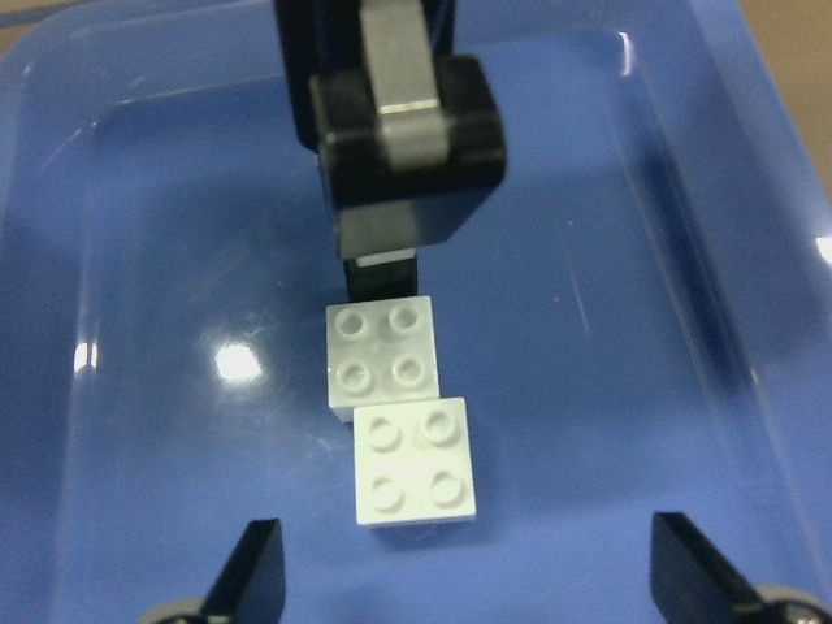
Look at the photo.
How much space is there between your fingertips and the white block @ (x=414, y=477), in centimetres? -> Approximately 2.0cm
